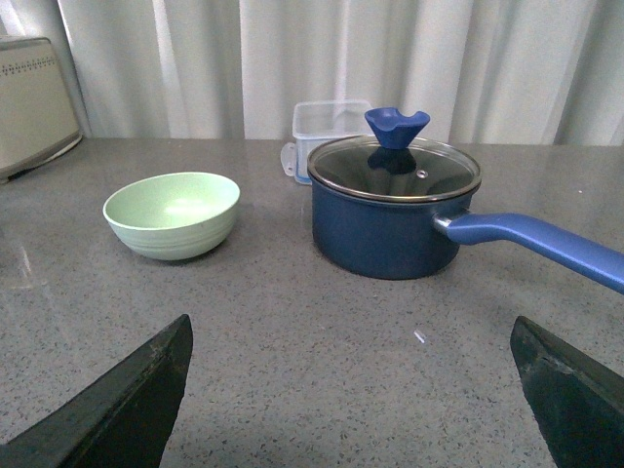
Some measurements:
In the comparison between the green bowl located at 173,215 and the long blue handle located at 531,245, the closer to the camera is the long blue handle.
In the comparison between point 169,378 and point 345,274, the closer to the camera is point 169,378.
In the comparison between point 388,217 and point 25,121, the closer to the camera is point 388,217.
In the comparison between point 105,423 and point 376,384, the closer to the camera is point 105,423.
